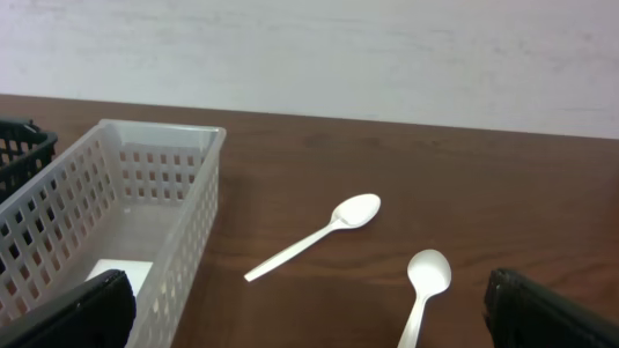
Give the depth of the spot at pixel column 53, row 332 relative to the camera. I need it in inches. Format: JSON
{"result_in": 2.7}
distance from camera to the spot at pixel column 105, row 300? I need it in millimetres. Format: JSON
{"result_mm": 85}
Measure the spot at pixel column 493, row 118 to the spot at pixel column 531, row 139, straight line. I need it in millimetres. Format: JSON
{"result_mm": 67}
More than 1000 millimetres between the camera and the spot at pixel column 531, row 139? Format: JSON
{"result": false}
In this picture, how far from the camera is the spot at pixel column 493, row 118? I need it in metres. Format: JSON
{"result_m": 0.622}
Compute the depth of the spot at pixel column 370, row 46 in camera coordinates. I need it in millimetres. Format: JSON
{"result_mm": 560}
